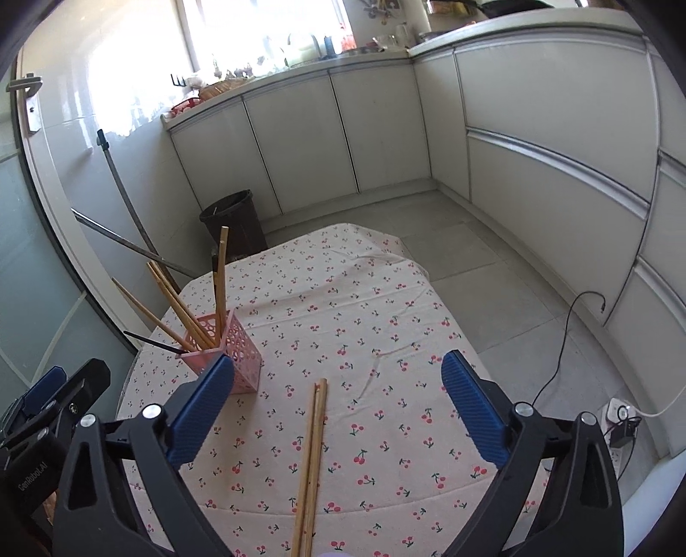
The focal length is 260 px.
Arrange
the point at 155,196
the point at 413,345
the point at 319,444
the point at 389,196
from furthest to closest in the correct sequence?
the point at 389,196 > the point at 155,196 > the point at 413,345 > the point at 319,444

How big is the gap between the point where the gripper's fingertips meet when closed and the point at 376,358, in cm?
22.0

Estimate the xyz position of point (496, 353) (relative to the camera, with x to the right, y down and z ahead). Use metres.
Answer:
(0.384, 0.172, 0.546)

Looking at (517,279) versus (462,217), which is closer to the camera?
(517,279)

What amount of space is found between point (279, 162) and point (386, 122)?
1.784 feet

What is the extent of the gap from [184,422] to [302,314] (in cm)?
37.3

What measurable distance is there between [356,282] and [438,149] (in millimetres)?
966

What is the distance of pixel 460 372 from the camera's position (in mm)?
94

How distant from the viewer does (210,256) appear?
3.928 feet

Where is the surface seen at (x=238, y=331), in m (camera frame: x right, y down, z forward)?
(-0.134, 0.064, 0.333)

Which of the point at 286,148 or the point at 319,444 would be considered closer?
the point at 319,444

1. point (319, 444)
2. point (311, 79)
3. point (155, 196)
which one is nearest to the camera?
point (319, 444)

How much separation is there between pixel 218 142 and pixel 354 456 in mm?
1288

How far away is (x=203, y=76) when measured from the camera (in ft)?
3.873

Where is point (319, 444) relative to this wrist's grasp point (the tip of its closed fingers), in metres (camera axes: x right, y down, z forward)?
(-0.023, 0.144, 0.127)

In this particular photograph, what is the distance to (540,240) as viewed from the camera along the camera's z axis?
60.2 centimetres

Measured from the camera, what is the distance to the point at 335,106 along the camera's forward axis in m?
1.001

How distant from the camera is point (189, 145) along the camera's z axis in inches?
39.24

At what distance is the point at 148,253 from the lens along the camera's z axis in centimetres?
59.8

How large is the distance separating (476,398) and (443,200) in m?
1.329

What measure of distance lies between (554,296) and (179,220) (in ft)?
4.711

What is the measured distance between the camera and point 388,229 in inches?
43.96

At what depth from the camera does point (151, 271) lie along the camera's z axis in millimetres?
313

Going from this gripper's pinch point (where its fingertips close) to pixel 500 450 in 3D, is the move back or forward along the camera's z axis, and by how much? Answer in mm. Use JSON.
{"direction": "back", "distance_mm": 73}

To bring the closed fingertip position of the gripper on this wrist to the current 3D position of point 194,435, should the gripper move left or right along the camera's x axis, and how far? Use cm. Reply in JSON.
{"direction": "left", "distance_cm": 5.0}

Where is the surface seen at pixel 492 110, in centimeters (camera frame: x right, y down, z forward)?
(47.1, -52.9, 57.5)

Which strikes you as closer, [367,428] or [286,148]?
[367,428]
